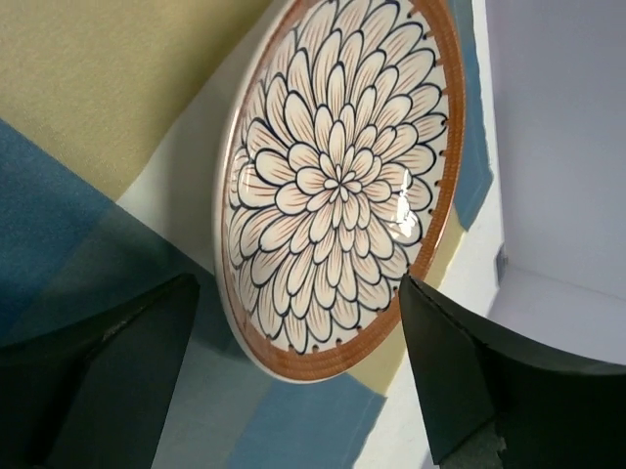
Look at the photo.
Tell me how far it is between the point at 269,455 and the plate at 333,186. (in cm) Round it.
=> about 18 cm
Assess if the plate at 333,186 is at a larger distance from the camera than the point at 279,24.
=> yep
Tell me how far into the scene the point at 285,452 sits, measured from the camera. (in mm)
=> about 262 mm
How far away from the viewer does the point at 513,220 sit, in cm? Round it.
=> about 59 cm
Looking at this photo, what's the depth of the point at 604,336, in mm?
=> about 611 mm
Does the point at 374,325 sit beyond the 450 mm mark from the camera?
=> nope
